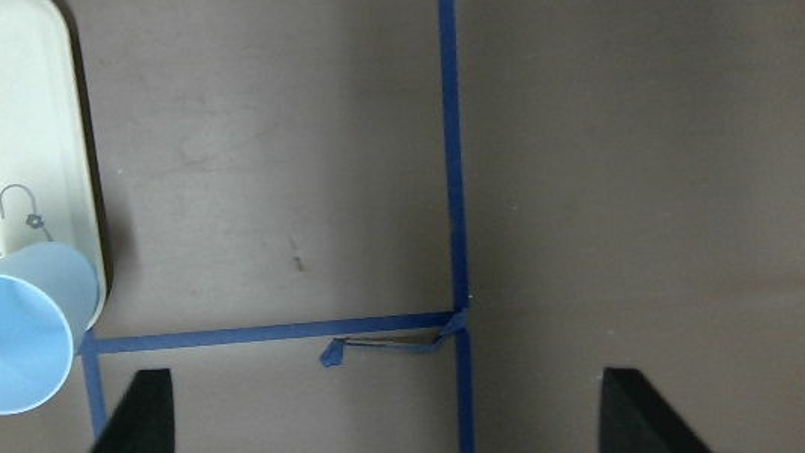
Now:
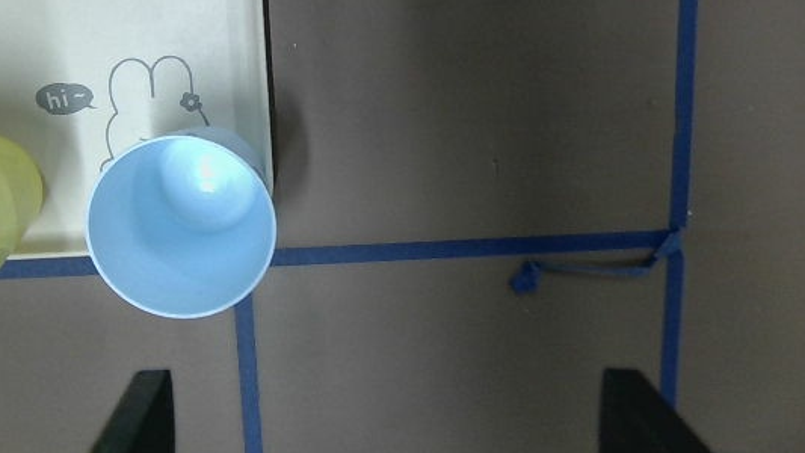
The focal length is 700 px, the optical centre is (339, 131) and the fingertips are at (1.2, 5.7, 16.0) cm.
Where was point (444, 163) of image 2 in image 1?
[257, 262]
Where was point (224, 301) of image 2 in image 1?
[41, 397]
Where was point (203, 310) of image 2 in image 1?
[24, 406]
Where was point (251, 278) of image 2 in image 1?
[59, 377]
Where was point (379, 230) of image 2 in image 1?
[206, 319]
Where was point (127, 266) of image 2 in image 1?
out of view
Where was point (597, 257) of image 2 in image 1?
[394, 335]
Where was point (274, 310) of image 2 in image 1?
[119, 389]
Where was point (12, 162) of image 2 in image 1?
out of view
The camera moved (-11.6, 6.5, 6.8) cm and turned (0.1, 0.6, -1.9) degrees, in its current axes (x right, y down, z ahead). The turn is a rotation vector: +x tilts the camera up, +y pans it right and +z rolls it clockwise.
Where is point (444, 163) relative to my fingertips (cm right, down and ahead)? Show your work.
Match in image 1: (257, 262)
Lens distortion: small
Without the rotation = (257, 262) rotated by (-0.1, -0.6, 1.9) degrees = (245, 261)
Shift in x = 245 - 444 = -199 px
Pixels from centre = 245 - 339 = -94 px
Depth = (focal length * move right - pixels from centre * move ahead) / shift = (700 * (-11.6) - (-94) * 6.8) / (-199) = (-8120 - (-639.2)) / (-199) = -7480.8 / (-199) = 37.6 cm
Right of the camera = (x - centre x) * depth / focal length = (444 - 339) * 37.6 / 700 = 5.6 cm
Down from the camera = (y - centre y) * depth / focal length = (163 - 131) * 37.6 / 700 = 1.7 cm
Offset = (right, down, depth) - fingertips = (5.6, 1.7, 37.6) - (1.2, 5.7, 16.0) = (4.4, -4.0, 21.6) cm
Between the fingers? no
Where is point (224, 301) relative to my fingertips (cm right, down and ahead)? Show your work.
Match in image 1: (41, 397)
Lens distortion: small
Without the rotation = (41, 397) rotated by (-0.1, -0.6, 1.9) degrees = (23, 389)
Shift in x = 23 - 224 = -201 px
Pixels from centre = 23 - 339 = -316 px
Depth = (focal length * move right - pixels from centre * move ahead) / shift = (700 * (-11.6) - (-316) * 6.8) / (-201) = (-8120 - (-2148.8)) / (-201) = -5971.2 / (-201) = 29.7 cm
Right of the camera = (x - centre x) * depth / focal length = (224 - 339) * 29.7 / 700 = -4.9 cm
Down from the camera = (y - centre y) * depth / focal length = (301 - 131) * 29.7 / 700 = 7.2 cm
Offset = (right, down, depth) - fingertips = (-4.9, 7.2, 29.7) - (1.2, 5.7, 16.0) = (-6.1, 1.5, 13.7) cm
Between the fingers? no
